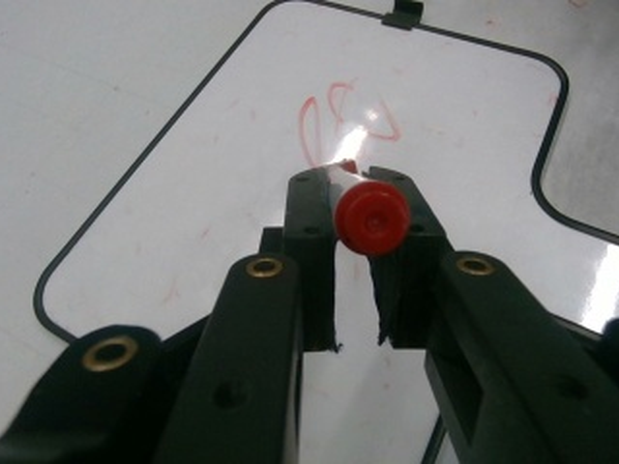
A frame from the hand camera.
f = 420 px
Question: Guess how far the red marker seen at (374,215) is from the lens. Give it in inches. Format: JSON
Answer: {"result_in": 3.2}

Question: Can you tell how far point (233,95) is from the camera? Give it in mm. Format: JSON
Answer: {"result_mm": 203}

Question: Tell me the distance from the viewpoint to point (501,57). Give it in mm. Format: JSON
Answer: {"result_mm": 199}

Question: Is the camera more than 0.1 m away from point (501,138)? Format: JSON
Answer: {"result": true}

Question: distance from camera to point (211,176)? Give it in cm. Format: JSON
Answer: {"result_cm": 18.0}

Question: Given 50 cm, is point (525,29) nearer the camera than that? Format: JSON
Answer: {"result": true}

